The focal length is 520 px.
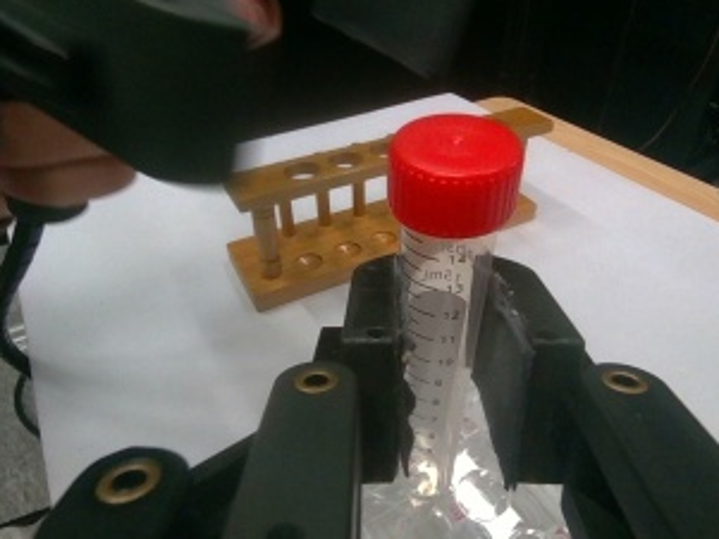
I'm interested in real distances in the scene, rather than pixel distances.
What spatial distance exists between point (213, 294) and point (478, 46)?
1.434m

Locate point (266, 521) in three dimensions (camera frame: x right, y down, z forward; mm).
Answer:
(-9, 23, 49)

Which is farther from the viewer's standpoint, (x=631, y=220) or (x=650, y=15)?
(x=650, y=15)

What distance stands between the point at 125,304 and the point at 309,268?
126 millimetres

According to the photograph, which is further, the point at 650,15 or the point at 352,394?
the point at 650,15

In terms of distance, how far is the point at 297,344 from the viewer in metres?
0.325

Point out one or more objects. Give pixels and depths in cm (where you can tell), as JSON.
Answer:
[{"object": "clear plastic rack", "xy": [469, 499]}, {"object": "red cap", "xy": [455, 172], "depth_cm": 6.5}]

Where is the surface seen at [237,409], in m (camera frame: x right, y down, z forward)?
(-0.066, 0.077, 0.288)

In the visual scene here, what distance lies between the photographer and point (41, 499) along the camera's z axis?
3.097ft

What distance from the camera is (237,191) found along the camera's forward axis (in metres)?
0.309

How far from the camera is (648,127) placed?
143.9 centimetres

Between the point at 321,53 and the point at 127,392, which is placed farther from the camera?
the point at 321,53

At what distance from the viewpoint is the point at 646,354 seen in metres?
0.307

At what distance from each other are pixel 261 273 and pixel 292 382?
292mm

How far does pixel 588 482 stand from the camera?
0.069m

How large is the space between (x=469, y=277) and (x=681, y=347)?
11.80 inches

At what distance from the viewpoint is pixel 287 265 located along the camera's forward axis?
36.5cm

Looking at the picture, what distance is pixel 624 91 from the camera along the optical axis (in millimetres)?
1436
